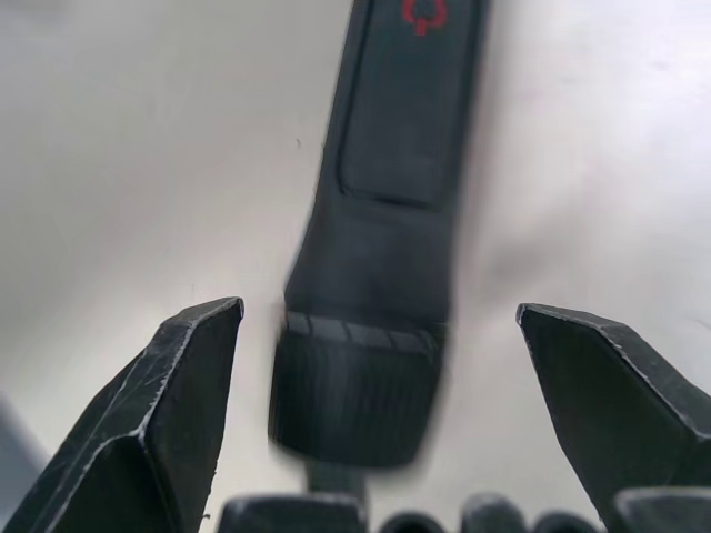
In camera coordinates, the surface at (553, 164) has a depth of 12 centimetres.
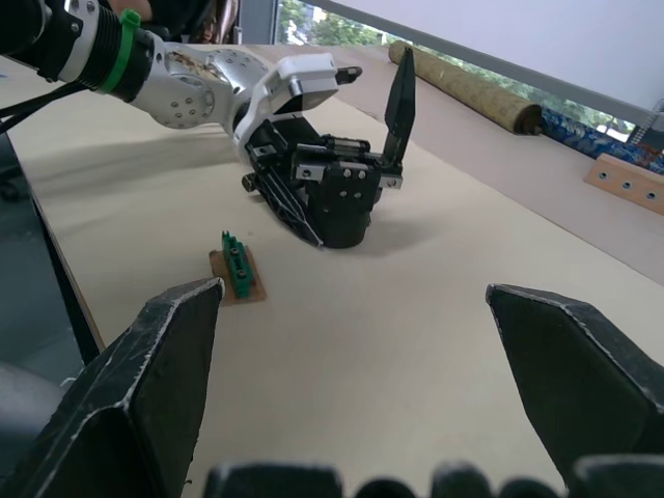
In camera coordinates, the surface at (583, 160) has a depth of 53 centimetres.
